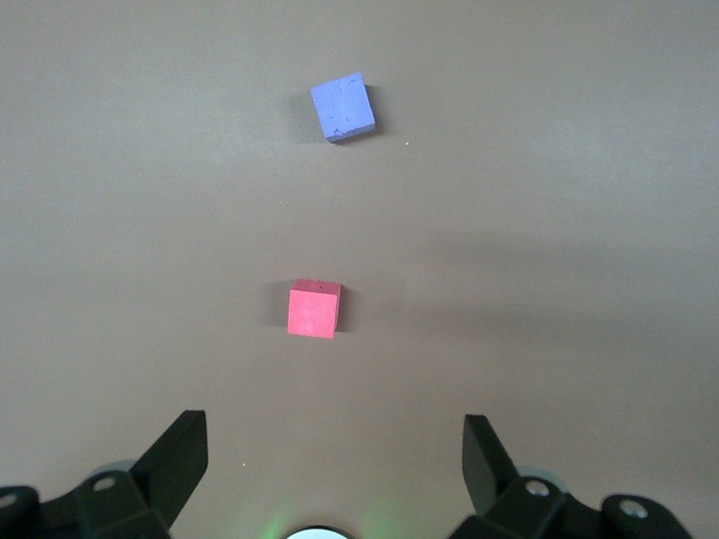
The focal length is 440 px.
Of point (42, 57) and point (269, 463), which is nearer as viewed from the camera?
point (42, 57)

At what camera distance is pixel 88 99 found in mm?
558

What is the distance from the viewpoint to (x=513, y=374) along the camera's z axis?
24.54 inches

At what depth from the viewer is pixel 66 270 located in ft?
1.995

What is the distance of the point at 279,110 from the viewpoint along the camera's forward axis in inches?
21.89

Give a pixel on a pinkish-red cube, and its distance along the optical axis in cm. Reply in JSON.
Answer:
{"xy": [314, 310], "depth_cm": 55.1}

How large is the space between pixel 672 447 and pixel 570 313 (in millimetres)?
268

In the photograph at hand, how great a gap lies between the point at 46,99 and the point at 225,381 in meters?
0.444

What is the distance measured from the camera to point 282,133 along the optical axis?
56.2 centimetres

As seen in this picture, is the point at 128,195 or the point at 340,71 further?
the point at 128,195

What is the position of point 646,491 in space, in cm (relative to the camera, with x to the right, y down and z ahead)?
(43.2, 33.1, 65.7)

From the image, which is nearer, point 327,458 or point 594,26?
point 594,26

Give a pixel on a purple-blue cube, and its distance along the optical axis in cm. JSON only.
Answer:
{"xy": [343, 107], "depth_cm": 49.9}

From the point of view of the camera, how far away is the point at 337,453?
65.9 centimetres

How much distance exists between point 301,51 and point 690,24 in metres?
0.472

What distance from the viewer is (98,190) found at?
0.583 m

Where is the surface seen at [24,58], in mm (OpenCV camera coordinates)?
(-430, -274, 550)

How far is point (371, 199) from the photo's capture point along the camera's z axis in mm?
577

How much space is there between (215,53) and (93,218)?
276mm
